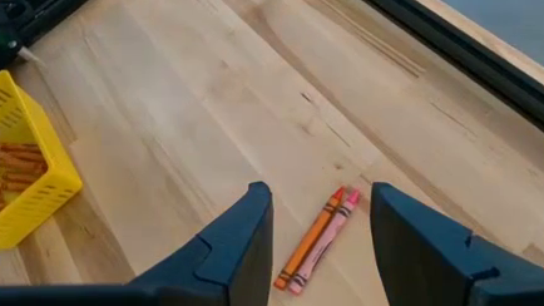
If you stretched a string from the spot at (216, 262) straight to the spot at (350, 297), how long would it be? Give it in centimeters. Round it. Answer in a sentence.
The real-world distance between the spot at (216, 262) and the spot at (350, 297) is approximately 26 cm.

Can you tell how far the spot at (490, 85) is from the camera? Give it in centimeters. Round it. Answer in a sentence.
From the lens, the spot at (490, 85) is about 31 cm away.

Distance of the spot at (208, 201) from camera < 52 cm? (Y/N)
Y

